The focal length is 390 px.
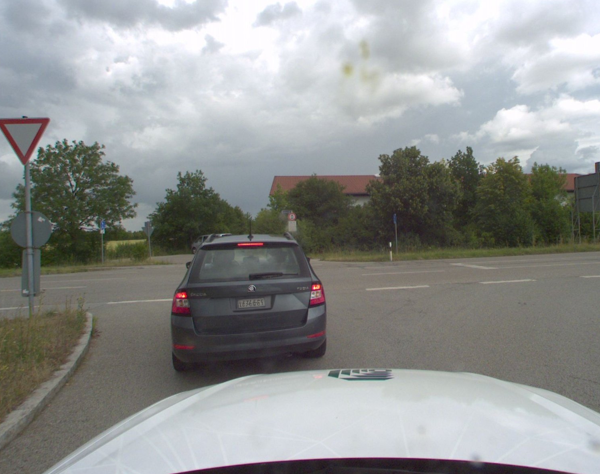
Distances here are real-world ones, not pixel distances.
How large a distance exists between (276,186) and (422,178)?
25.6m

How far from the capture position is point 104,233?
27.6m

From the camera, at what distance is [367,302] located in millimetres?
7774

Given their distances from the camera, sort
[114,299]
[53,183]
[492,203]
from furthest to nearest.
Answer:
[492,203], [53,183], [114,299]

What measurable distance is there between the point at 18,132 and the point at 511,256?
21.4 m

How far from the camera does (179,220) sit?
144 ft

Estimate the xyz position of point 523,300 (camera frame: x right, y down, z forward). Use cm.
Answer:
(435, 123, 701)

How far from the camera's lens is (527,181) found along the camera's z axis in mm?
32877

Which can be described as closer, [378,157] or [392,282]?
[392,282]

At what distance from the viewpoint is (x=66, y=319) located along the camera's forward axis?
686 centimetres

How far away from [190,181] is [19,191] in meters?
18.5

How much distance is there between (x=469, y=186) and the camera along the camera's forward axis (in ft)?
120

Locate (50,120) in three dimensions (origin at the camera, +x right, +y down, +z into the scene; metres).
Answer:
(-3.90, -1.85, 6.81)

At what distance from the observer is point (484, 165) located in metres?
36.1

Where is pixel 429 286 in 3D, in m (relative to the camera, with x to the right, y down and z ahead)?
(3.26, 1.23, 9.33)

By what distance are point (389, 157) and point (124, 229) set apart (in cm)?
2189

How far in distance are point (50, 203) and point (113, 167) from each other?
14.8 ft

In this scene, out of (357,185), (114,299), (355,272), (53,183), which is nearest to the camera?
(114,299)

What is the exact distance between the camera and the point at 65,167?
91.8 ft

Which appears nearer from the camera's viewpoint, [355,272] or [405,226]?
[355,272]

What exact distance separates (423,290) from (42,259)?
1079 inches

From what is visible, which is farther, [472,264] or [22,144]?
[472,264]

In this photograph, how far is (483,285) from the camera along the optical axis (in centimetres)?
907
